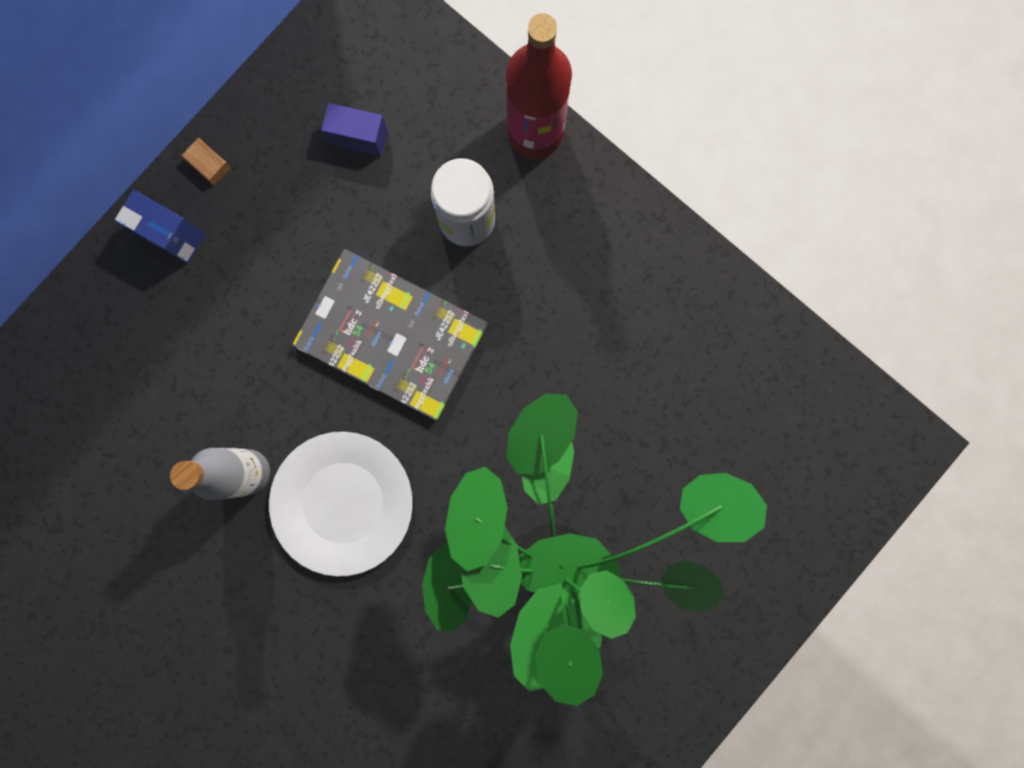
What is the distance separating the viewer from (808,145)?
6.636 ft

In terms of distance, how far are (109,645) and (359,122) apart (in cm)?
74.4

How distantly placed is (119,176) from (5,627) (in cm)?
65.5

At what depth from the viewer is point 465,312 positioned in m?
1.202

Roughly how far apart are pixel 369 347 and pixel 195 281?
253 mm

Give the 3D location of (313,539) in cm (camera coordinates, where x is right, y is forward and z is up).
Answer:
(-25.6, 119.3, -20.0)

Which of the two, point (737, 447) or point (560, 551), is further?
point (737, 447)

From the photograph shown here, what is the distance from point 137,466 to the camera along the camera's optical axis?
120.8 centimetres

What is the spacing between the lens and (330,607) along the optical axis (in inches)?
46.97

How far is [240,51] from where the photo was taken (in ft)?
4.632

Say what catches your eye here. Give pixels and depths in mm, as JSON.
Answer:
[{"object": "bottle", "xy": [222, 473], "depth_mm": 1042}, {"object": "box", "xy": [160, 226], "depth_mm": 1146}]

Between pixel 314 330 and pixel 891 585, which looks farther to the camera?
pixel 891 585

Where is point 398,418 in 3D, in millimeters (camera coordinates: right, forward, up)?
(-149, 1213, -45)

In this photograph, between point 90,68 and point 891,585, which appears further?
point 891,585

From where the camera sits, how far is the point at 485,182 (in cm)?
108.7

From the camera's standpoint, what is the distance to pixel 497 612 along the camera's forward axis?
94.9 cm

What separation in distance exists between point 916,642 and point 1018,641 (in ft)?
0.700

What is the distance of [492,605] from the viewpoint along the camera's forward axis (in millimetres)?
949
